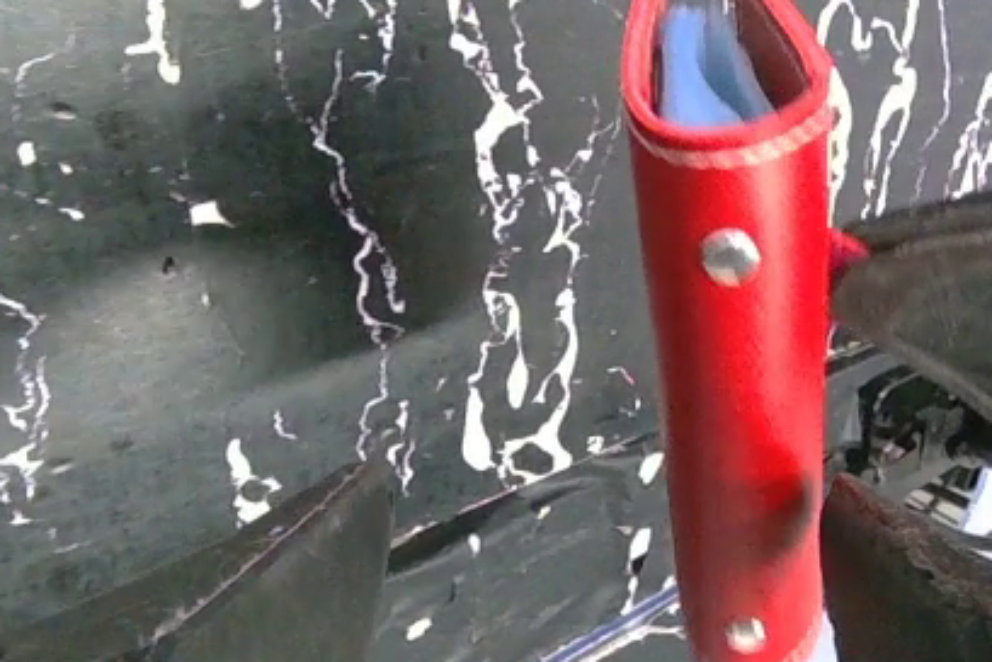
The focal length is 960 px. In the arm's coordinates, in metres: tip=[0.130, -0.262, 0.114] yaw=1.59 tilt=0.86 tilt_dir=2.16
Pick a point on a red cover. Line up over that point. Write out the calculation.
Red cover: at (733, 192)
Spot straight below the gripper: (296, 316)
Error right in the image ≈ -0.002 m
Error up in the image ≈ 0.052 m
Image right, in the arm's axes = (cos(yaw), sin(yaw)) = (cos(1.59), sin(1.59)) = (-0.019, 1.000)
Image up, in the arm's axes = (-sin(yaw), cos(yaw)) = (-1.000, -0.019)
Move = error right · image right + error up · image up = -0.002 · (-0.019, 1.000) + 0.052 · (-1.000, -0.019) = (-0.052, -0.003) m
New position = tip + move = (0.130, -0.262) + (-0.052, -0.003) = (0.078, -0.265) m
Distance to move = √((-0.052)² + (-0.003)²) = 0.052 m
Lined up before moving (within 0.02 m)? 0.052 ≥ 0.02, so no
